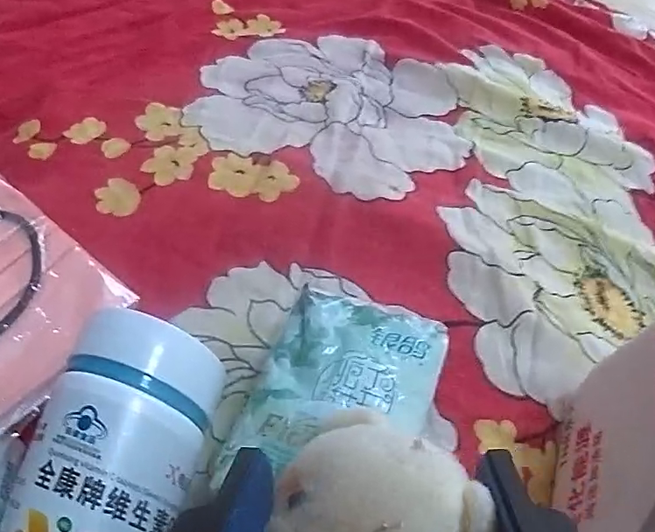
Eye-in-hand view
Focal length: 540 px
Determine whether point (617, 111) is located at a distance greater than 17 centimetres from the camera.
yes
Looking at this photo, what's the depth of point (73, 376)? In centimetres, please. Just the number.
13.3
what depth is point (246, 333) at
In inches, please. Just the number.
7.5
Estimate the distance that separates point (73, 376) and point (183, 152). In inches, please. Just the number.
5.7
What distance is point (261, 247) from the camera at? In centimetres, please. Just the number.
21.6
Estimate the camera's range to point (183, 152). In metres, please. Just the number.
0.251
